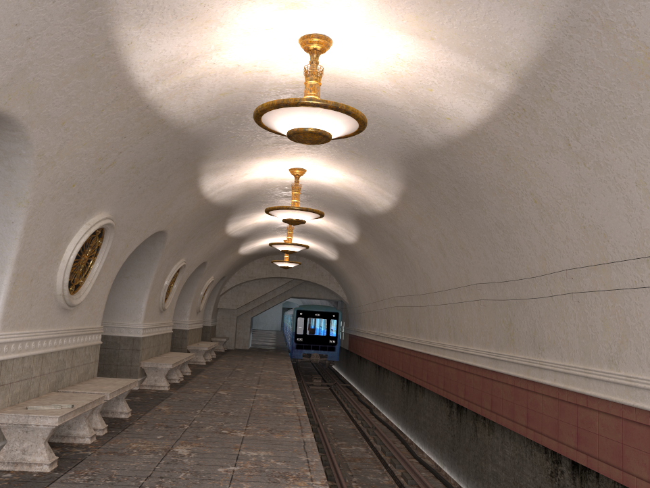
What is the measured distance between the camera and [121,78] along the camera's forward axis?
16.5 feet

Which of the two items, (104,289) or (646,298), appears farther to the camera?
(104,289)

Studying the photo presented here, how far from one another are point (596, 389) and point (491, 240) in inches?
96.6

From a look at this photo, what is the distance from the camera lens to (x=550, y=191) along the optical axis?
5.68 meters

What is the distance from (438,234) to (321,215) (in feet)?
6.37

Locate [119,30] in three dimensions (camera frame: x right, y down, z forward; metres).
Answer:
(-1.51, -1.57, 4.37)

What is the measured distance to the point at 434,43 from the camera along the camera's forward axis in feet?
16.3

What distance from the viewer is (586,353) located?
19.2ft

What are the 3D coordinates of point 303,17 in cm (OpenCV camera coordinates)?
(-18, -188, 495)

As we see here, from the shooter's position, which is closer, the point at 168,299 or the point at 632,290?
the point at 632,290

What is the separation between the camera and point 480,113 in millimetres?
5652

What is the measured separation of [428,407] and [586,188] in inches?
309

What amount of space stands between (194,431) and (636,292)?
17.9 ft

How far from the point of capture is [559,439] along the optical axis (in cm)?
632

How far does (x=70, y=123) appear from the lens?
5062 millimetres

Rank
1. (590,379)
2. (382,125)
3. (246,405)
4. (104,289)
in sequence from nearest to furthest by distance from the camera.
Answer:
(590,379) < (382,125) < (104,289) < (246,405)

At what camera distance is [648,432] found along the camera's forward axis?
486 centimetres

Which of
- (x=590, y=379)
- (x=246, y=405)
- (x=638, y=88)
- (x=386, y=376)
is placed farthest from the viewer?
(x=386, y=376)

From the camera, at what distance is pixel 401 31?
16.3 ft

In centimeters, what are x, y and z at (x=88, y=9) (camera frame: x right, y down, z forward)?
(-157, -156, 395)

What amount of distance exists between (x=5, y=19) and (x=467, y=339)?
7824 millimetres

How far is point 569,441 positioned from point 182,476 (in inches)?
152
